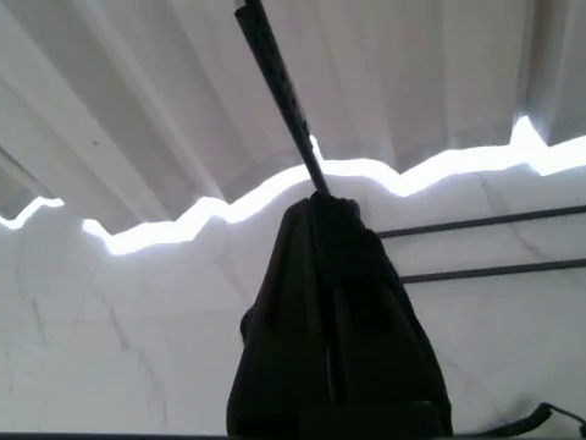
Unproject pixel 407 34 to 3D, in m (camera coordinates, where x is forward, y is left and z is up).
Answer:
(0.885, -0.251, 0.408)

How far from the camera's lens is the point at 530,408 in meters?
0.814

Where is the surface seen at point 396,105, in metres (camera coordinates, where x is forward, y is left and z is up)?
(1.016, -0.260, 0.288)

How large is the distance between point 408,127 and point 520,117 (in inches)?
12.17

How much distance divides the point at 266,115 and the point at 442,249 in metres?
0.600

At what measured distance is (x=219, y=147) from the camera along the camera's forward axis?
1.192m

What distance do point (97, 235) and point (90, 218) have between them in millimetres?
85

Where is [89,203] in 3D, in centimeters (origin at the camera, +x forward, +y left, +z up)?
(134.1, 69.8, 5.6)

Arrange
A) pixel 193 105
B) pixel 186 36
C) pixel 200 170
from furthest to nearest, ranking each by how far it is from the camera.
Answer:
1. pixel 200 170
2. pixel 193 105
3. pixel 186 36

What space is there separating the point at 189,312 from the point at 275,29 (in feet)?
2.647

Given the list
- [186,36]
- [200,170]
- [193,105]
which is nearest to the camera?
[186,36]

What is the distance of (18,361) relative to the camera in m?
1.271

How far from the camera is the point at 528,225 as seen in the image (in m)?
1.029

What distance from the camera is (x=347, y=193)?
1197mm

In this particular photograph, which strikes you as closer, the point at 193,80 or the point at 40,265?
the point at 193,80

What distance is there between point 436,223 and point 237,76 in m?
0.660

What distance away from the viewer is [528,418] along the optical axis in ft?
2.639

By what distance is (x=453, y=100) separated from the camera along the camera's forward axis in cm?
102.1

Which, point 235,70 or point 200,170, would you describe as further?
point 200,170

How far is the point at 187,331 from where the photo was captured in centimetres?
115.0

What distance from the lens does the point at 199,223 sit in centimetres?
133.5

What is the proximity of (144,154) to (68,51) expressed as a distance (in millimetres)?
341

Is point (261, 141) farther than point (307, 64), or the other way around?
point (261, 141)
